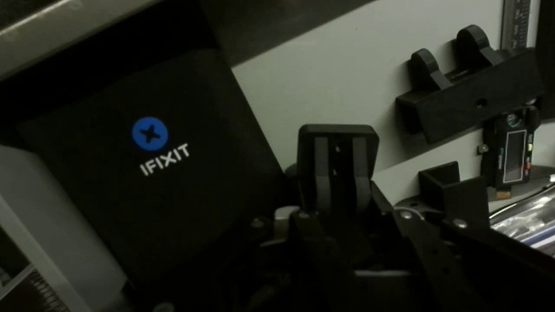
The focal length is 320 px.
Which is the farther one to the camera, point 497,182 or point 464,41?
point 497,182

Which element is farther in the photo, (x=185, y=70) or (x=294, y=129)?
(x=294, y=129)

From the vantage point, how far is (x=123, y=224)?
218mm

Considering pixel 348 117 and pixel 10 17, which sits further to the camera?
pixel 348 117

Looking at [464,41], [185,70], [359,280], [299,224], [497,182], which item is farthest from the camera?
[497,182]

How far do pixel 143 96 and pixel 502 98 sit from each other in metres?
0.224

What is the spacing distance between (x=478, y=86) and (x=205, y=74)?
17.2cm

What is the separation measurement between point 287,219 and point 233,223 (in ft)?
0.367

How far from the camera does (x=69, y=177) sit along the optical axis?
203mm

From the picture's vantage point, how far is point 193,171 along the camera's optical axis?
0.213 m

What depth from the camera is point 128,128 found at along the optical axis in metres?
0.197

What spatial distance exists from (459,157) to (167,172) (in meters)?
0.224

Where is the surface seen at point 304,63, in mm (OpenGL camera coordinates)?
(18, 67, -226)

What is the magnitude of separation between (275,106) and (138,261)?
0.149m

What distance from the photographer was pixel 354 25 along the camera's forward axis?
0.220 m

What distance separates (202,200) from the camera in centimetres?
22.1

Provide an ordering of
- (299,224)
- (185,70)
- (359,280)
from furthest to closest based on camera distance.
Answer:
(185,70)
(299,224)
(359,280)

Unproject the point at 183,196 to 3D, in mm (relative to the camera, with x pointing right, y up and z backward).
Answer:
(-65, -26, -218)

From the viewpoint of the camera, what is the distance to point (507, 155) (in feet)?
0.792

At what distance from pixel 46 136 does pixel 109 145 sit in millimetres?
36

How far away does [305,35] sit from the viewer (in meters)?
0.220

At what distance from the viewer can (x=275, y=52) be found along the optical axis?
22.2 cm

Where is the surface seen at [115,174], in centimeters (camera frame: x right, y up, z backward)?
(-10.6, -1.1, -20.6)
